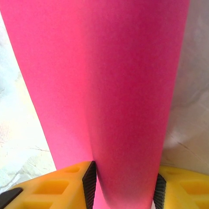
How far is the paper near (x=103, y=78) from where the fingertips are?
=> My estimate: 6cm.
